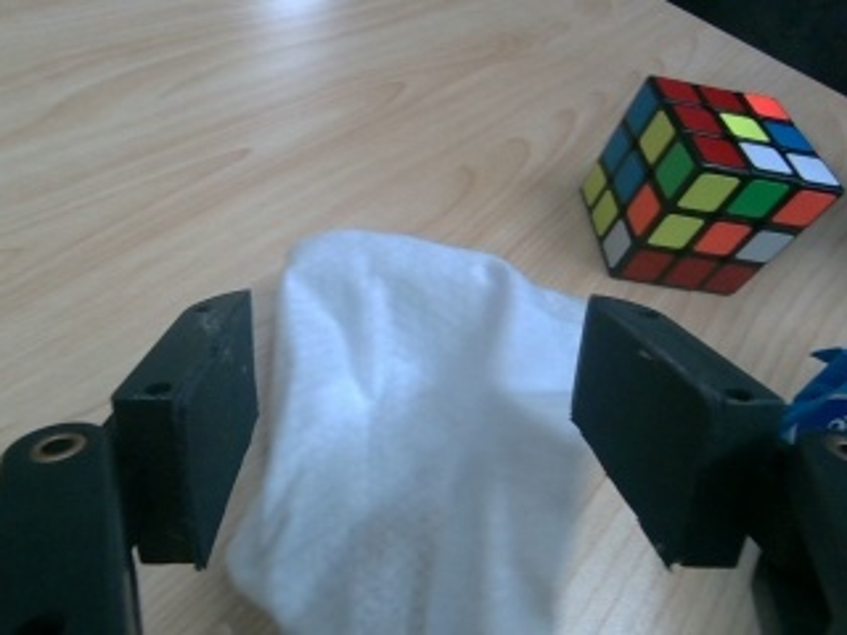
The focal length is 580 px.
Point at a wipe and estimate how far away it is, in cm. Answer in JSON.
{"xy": [401, 535], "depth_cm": 14.4}
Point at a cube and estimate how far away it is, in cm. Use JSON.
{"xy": [710, 183], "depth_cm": 18.9}
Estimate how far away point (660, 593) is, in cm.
15.1
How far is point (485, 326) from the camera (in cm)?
17.9
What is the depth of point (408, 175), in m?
0.24
